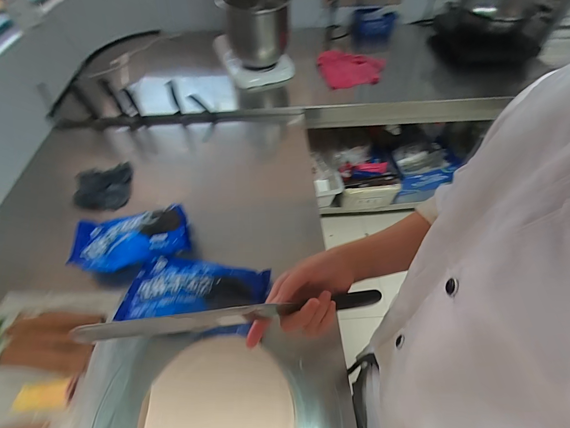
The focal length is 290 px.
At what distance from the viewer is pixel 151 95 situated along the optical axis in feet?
2.968

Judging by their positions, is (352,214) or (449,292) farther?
(352,214)

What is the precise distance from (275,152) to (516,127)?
3.562 ft

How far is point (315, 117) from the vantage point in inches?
39.04

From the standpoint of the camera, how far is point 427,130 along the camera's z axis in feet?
4.908

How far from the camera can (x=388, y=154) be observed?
149.9 centimetres

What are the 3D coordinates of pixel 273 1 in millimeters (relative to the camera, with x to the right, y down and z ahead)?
(-37, -690, 947)

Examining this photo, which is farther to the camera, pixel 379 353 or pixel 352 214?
pixel 352 214

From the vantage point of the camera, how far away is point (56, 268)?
0.875 meters

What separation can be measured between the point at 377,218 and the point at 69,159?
1464mm

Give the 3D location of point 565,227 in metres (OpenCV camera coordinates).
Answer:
(0.162, 0.008, 0.169)

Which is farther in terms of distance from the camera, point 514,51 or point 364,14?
point 364,14

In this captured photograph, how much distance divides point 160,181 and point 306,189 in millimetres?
727

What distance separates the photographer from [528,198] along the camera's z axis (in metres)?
0.192

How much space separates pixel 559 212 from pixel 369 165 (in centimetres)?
131.8

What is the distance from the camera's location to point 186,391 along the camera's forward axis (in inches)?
15.06

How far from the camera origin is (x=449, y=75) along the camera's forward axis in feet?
3.566

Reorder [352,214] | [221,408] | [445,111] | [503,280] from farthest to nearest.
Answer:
[352,214]
[445,111]
[221,408]
[503,280]

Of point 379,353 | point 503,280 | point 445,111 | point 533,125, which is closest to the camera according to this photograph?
point 503,280

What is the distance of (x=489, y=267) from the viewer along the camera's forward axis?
19.5 centimetres

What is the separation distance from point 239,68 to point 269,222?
0.867 metres

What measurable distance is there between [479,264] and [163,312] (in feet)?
1.562

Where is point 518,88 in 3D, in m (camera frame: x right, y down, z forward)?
(0.915, -0.493, 1.143)
